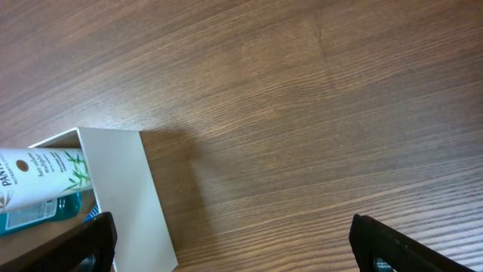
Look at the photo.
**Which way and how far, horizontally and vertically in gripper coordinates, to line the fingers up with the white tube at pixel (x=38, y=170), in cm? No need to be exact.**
19 cm to the left and 5 cm down

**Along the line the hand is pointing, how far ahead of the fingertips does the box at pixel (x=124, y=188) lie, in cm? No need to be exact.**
15 cm

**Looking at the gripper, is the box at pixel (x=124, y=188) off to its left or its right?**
Left

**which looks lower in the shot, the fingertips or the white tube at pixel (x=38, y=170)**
The fingertips

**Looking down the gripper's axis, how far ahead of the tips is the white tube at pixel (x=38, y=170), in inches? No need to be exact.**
5 in

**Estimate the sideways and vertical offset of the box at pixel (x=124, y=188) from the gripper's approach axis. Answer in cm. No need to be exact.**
13 cm to the left and 9 cm down

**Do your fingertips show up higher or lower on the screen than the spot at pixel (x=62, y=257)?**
Higher

